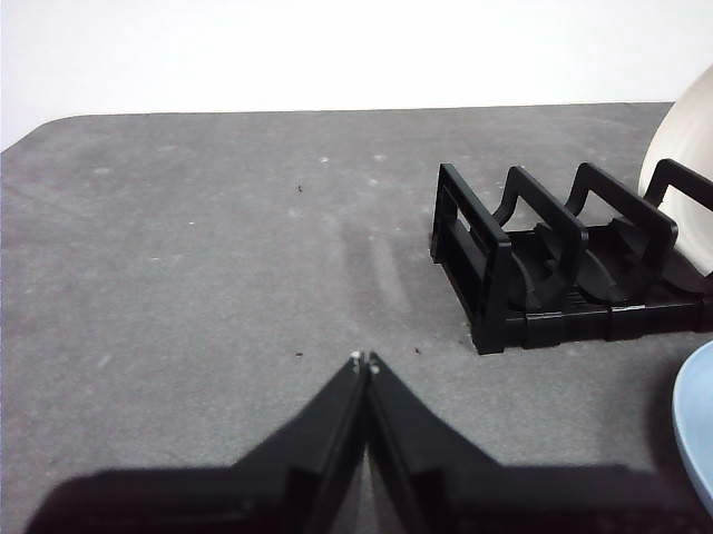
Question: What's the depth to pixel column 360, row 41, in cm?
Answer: 70.9 cm

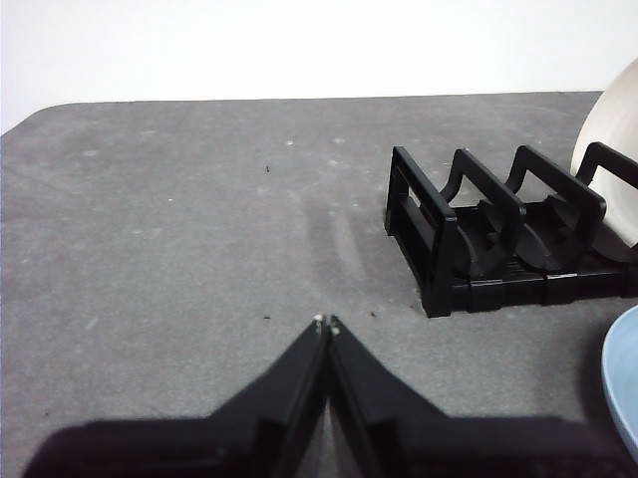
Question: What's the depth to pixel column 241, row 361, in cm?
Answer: 27.2 cm

